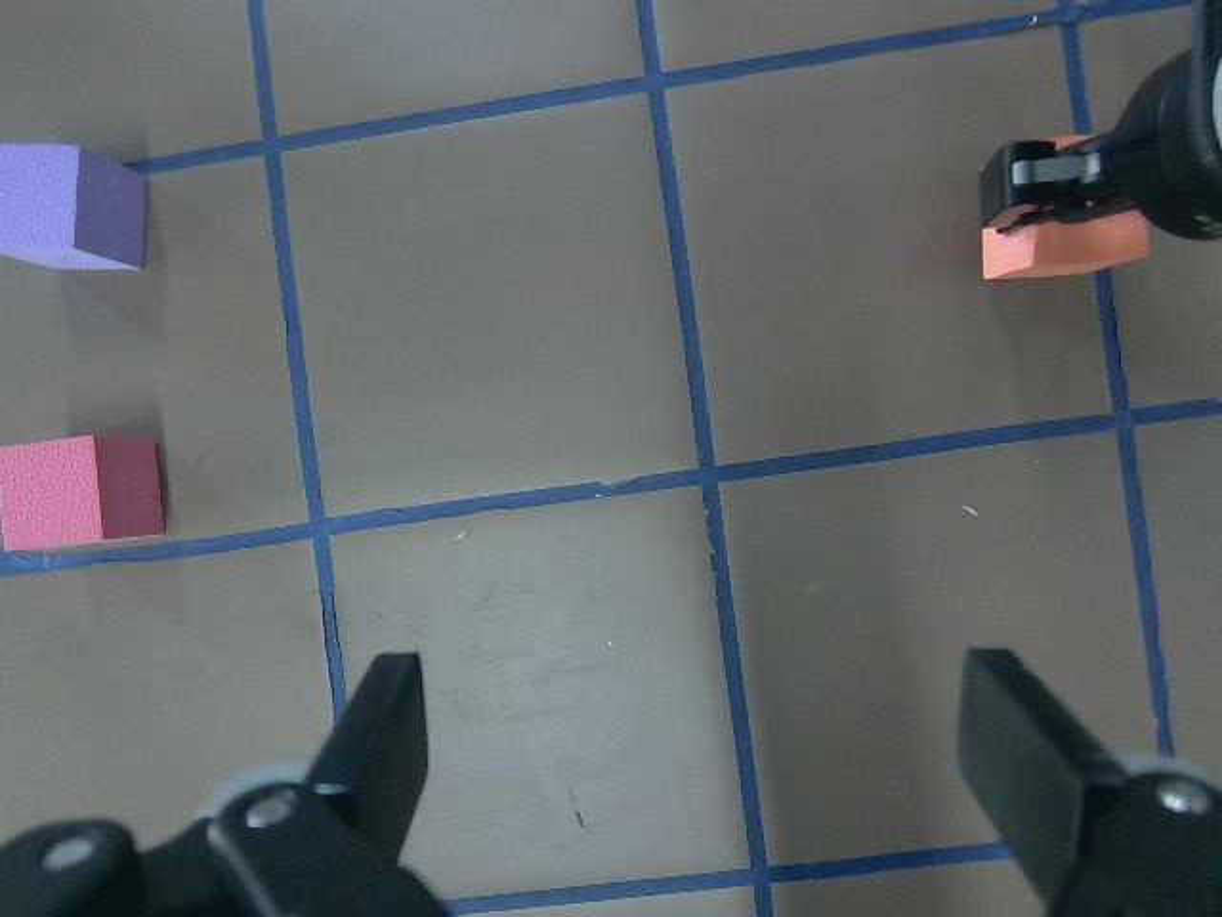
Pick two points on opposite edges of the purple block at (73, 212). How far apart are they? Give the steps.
Real size ≈ 7.3 cm
Edge pixels: (73, 146), (73, 268)
Size in pixels = 268 − 146 = 122 px
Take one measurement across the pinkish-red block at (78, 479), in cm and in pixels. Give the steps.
Real size ≈ 6.0 cm
Edge pixels: (73, 437), (86, 543)
Size in pixels = √((86 − 73)² + (543 − 437)²) = 107 px
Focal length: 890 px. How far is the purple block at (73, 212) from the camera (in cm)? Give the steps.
Depth = focal length × real size / size in pixels = 890 × 7.3 / 122 = 53.3 cm
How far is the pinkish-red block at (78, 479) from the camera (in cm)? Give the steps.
Depth = focal length × real size / size in pixels = 890 × 6.0 / 107 = 49.9 cm
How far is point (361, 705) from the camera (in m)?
0.124
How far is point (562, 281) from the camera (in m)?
0.537
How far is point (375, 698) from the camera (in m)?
0.126
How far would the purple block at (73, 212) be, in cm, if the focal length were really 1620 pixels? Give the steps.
Depth = focal length × real size / size in pixels = 1620 × 7.3 / 122 = 96.9 cm
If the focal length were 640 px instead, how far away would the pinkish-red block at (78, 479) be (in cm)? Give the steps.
Depth = focal length × real size / size in pixels = 640 × 6.0 / 107 = 35.9 cm
